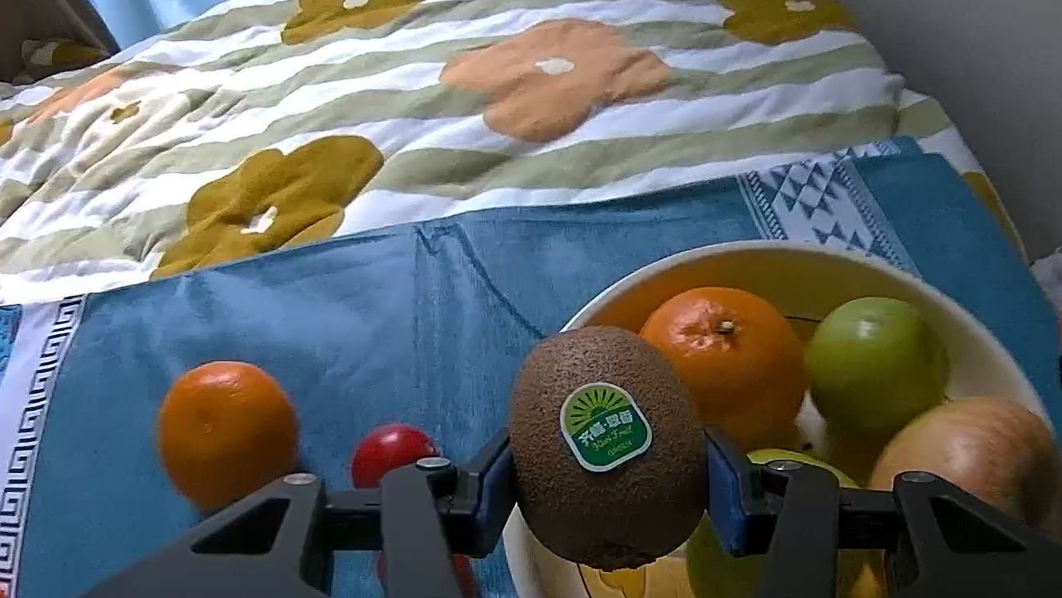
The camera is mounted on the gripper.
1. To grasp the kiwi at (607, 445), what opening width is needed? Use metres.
0.041 metres
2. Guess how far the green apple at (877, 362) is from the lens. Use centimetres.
Looks like 18.8 centimetres.
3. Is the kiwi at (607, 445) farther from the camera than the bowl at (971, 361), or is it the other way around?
The bowl is further away.
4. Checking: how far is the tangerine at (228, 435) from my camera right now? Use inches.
It's about 6.9 inches away.
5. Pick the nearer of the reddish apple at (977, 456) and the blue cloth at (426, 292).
The reddish apple.
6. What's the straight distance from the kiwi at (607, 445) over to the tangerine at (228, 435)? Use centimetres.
~14.2 centimetres
